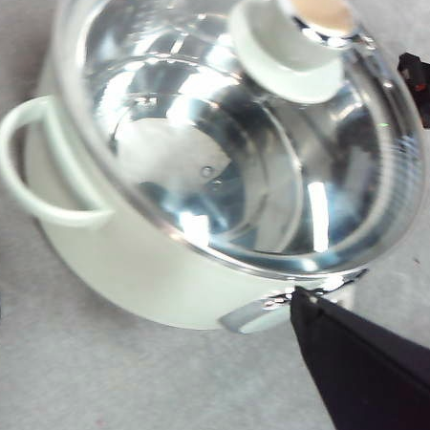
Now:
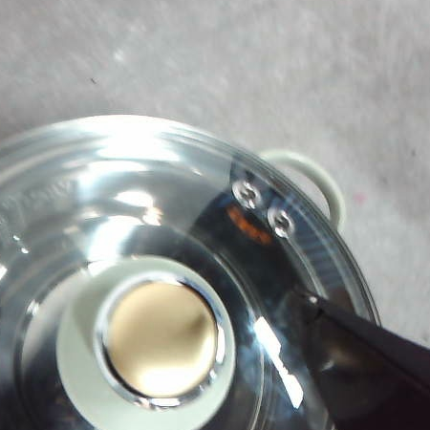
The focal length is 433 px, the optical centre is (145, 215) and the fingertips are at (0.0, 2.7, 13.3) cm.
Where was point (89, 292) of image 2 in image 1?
[259, 4]
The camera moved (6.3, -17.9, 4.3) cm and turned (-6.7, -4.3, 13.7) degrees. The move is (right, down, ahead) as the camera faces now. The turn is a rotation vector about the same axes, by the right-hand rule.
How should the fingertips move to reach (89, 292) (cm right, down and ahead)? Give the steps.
Match in image 1: (259, 4)
Lens distortion: small
Without the rotation = (259, 4) rotated by (6.7, 4.3, -13.7) degrees = (239, -95)
Parallax in y = -95 − 292 = -387 px
Pixels from centre = -95 − 215 = -310 px
Depth = (focal length × move down − pixels from centre × move ahead) / parallax = (433 × (-17.9) − (-310) × 4.3) / (-387) = (-7750.7 − (-1333)) / (-387) = -6417.7 / (-387) = 16.6 cm
Right of the camera = (x − centre x) × depth / focal length = (89 − 145) × 16.6 / 433 = -2.1 cm
Down from the camera = (y − centre y) × depth / focal length = (292 − 215) × 16.6 / 433 = 3.0 cm
From the fingertips = (right, down, depth) − fingertips = (-2.1, 3.0, 16.6) − (0.0, 2.7, 13.3) = (-2.1, 0.3, 3.3) cm
Is that point where the fingertips would close? no
